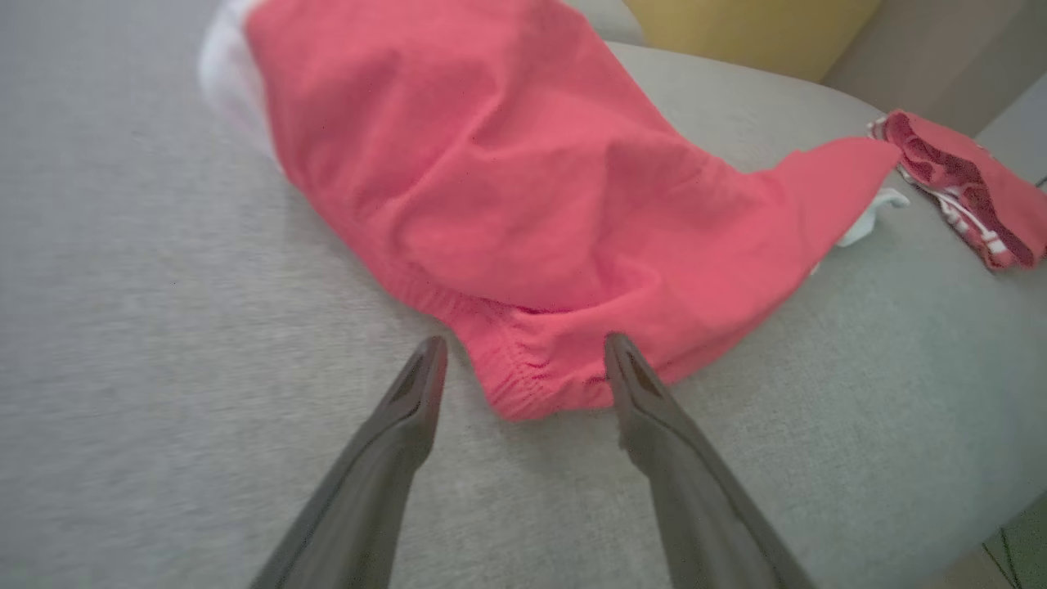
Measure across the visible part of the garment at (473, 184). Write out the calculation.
True size ~ 19.4 cm
Opposite edges: (264, 94), (770, 312)
Size in pixels = sqrt((770 - 264)**2 + (312 - 94)**2) = 551 px
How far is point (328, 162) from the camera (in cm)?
12.4
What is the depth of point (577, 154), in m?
0.126
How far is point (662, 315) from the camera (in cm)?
12.7
